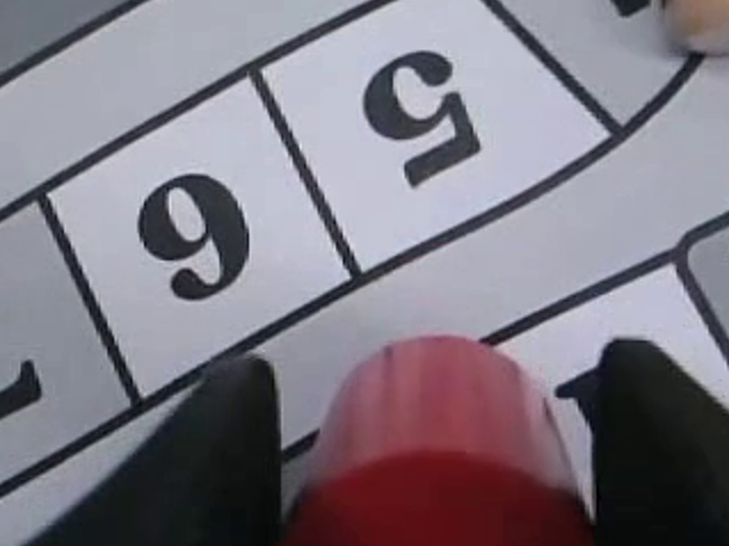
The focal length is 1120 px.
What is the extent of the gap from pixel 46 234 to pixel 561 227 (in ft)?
0.32

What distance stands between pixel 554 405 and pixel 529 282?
0.02 m

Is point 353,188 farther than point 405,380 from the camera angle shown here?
Yes

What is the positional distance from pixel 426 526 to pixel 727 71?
0.12 meters

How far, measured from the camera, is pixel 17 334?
0.719 ft

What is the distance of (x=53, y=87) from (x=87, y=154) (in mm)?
15

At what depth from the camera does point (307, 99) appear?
21.3 cm

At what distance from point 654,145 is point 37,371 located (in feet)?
0.40

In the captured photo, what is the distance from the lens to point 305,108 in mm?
213

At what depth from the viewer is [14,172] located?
221 mm

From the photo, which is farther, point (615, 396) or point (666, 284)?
point (666, 284)

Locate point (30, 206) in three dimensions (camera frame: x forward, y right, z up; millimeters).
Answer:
(220, -64, 13)

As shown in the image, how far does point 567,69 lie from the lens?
206mm

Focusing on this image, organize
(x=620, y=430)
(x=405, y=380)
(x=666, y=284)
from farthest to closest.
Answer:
(x=666, y=284) > (x=405, y=380) > (x=620, y=430)

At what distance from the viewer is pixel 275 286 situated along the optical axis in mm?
212

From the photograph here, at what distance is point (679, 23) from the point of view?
18.7cm

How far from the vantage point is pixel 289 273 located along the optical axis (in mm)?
212

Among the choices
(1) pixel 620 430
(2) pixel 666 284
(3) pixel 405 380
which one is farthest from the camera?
(2) pixel 666 284

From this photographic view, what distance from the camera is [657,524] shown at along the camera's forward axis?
9.7cm

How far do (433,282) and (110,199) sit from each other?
0.210ft

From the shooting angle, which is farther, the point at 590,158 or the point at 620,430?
the point at 590,158

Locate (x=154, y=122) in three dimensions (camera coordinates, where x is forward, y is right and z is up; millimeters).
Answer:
(217, -41, 29)

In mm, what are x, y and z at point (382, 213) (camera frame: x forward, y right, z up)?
(210, 3, 11)
